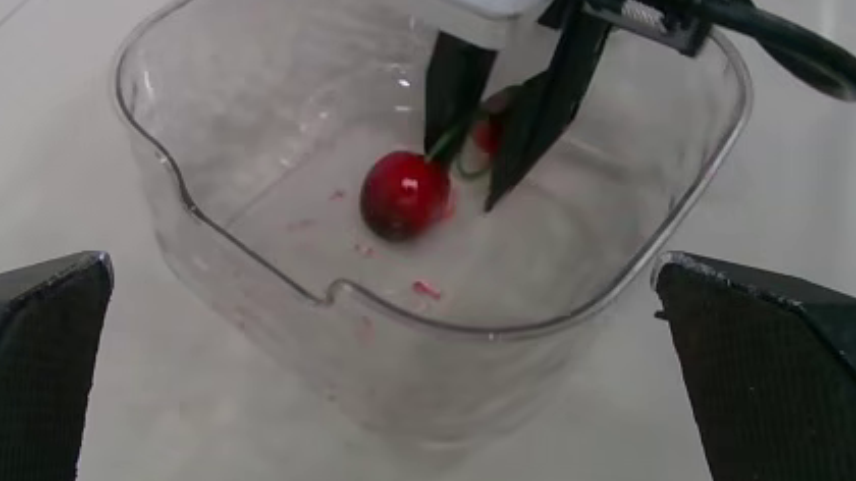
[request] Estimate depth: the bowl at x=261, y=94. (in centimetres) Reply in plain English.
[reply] Looking through the camera, the bowl at x=261, y=94 is about 31.3cm away.
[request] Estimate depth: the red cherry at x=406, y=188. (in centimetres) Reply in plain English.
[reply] Looking through the camera, the red cherry at x=406, y=188 is about 27.4cm away.
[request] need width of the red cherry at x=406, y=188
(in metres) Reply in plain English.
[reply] Edge to edge, the red cherry at x=406, y=188 spans 0.030m.
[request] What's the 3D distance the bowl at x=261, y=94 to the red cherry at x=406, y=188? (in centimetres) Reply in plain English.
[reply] The 3D distance between the bowl at x=261, y=94 and the red cherry at x=406, y=188 comes to 7.6cm.
